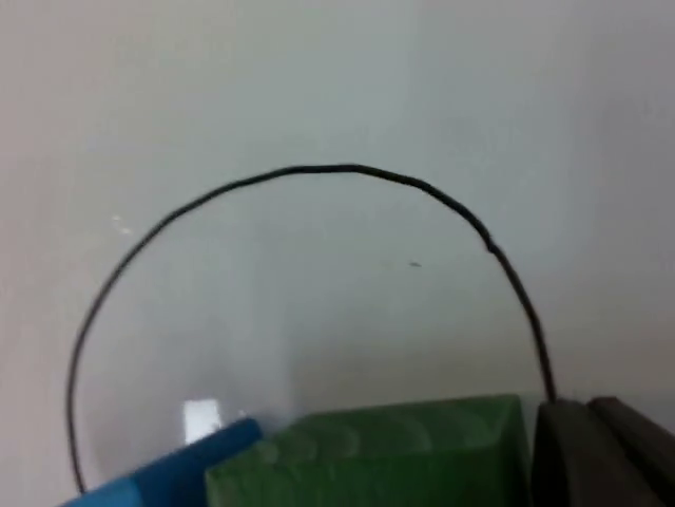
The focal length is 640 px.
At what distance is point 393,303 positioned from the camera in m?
0.147

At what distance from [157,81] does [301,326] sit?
0.244ft

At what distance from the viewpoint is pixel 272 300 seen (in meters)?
0.157

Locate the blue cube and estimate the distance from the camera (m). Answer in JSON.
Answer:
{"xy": [168, 475], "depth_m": 0.122}

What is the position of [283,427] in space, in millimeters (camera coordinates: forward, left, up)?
(155, 13, -37)

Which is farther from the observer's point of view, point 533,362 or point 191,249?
point 191,249

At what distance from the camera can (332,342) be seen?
0.151 metres

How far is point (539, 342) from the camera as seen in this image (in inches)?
5.40

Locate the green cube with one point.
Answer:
[369, 461]

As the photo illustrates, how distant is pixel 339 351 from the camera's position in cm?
15.1

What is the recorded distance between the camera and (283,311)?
156mm

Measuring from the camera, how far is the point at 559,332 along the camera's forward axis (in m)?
0.136

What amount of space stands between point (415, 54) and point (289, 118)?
33mm

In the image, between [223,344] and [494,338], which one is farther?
[223,344]

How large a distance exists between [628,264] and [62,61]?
15.2 cm

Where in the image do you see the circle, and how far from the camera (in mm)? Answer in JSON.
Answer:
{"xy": [315, 170], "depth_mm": 154}

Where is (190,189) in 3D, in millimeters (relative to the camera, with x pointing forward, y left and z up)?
(164, 37, 21)

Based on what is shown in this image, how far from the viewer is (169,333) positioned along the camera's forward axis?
0.543ft

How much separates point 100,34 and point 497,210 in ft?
0.379
